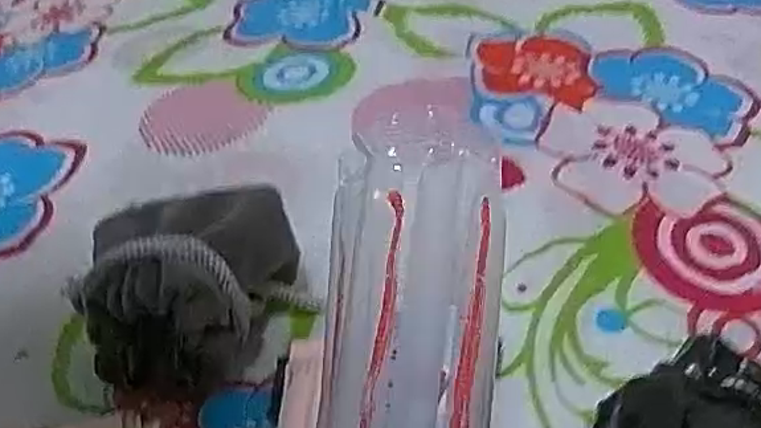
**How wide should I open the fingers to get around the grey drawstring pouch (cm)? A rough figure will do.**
6cm

